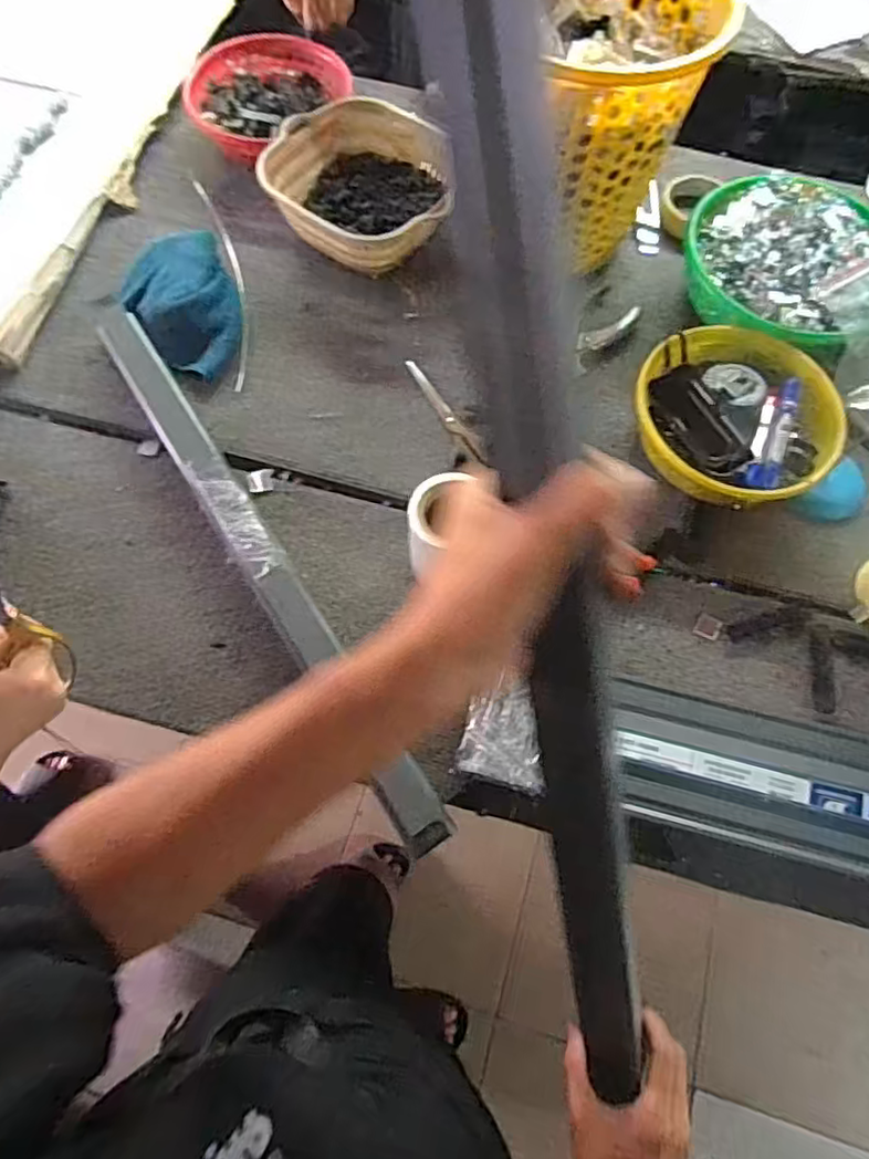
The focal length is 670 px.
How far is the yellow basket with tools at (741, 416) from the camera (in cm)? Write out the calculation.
Edge pixels: (634, 413), (846, 414)
Real size ≈ 21.0 cm
Apparent size = √((846 − 634)² + (414 − 413)²) = 212 px
Depth = focal length × real size ÷ apparent size = 670 × 21.0 ÷ 212 = 66.4 cm
